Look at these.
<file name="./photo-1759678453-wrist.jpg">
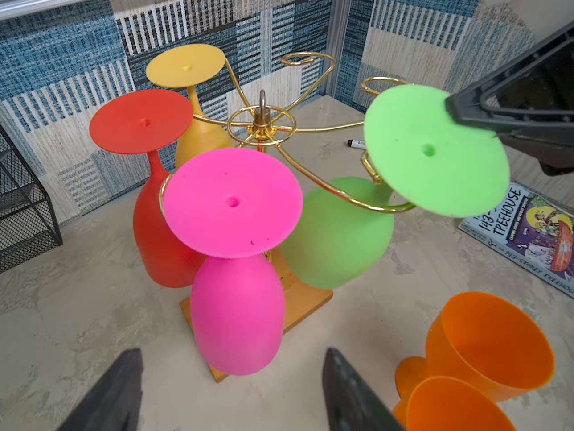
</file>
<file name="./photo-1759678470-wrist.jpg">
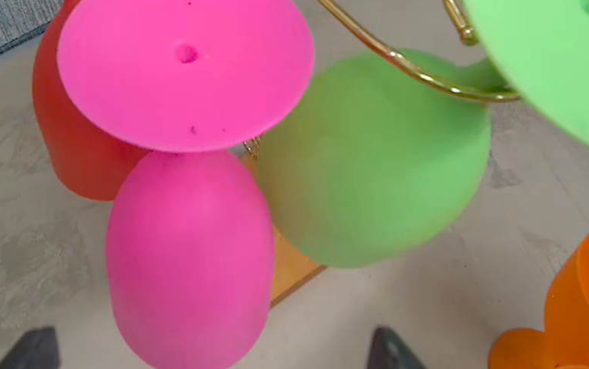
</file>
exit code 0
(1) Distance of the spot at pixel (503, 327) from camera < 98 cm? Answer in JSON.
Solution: {"result": true}
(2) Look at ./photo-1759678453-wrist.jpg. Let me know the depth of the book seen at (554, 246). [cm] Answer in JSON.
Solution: {"result_cm": 58.4}
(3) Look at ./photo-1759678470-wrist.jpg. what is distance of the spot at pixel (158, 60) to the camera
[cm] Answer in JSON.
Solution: {"result_cm": 14.1}
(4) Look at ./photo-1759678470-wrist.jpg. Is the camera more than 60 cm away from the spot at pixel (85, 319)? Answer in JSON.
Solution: {"result": false}
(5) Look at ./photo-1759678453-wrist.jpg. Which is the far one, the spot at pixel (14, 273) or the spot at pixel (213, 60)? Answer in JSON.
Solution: {"result": "spot at pixel (14, 273)"}
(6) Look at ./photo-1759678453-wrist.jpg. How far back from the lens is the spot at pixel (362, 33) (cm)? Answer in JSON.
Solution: {"result_cm": 80.1}
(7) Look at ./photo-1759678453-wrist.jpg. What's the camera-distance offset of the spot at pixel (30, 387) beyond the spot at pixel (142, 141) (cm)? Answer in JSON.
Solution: {"result_cm": 19.3}
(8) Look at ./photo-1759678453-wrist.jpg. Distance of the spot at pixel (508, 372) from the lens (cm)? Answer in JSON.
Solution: {"result_cm": 35.3}
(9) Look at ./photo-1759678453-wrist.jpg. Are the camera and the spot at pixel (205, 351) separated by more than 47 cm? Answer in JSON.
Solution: {"result": false}
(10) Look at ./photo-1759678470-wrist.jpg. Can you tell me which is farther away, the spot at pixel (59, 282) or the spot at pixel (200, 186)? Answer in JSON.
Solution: {"result": "spot at pixel (59, 282)"}
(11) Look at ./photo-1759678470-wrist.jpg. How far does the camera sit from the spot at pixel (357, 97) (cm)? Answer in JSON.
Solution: {"result_cm": 20.0}
